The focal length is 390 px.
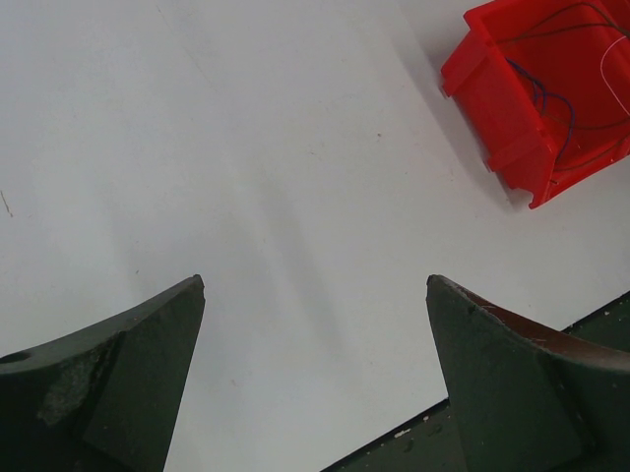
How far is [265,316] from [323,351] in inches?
2.34

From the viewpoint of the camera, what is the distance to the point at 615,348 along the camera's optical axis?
0.37 metres

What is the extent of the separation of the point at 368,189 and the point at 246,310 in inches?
6.29

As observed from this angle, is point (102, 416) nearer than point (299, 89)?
Yes

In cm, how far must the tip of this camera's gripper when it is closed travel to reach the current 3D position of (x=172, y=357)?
5.7

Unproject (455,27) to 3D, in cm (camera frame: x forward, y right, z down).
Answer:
(41.8, 15.0, -23.3)

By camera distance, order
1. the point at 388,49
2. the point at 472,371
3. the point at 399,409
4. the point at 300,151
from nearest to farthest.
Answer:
the point at 472,371 → the point at 399,409 → the point at 300,151 → the point at 388,49

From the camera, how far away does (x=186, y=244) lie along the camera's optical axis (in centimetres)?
33.6

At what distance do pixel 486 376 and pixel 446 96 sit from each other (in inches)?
14.39

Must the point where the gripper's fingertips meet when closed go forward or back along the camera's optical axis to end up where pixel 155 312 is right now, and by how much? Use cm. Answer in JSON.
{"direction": "back", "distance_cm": 4.4}

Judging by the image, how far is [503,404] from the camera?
0.09m

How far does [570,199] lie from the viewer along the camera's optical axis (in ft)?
1.31

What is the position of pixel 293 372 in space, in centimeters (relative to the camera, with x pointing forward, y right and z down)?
(33.0, -2.1, 11.4)

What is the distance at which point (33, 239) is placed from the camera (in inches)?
12.58

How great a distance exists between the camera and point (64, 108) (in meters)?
0.34

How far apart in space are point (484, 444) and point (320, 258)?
0.26m

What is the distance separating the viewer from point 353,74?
0.39 m

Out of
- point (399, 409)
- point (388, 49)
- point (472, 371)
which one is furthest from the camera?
point (388, 49)

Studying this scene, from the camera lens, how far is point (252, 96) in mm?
370

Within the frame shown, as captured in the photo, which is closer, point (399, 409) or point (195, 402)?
point (195, 402)

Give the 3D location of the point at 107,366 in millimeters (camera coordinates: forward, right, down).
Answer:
(82, -45, 27)

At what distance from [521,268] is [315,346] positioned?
0.710ft

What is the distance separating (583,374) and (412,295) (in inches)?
11.79

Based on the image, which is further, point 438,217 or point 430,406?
point 438,217

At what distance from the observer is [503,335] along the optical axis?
0.291ft

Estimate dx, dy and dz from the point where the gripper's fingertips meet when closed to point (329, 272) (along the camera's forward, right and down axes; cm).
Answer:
(20.0, 1.2, 1.3)

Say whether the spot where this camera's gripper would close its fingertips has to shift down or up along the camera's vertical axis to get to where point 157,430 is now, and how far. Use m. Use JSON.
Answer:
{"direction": "down", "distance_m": 0.035}
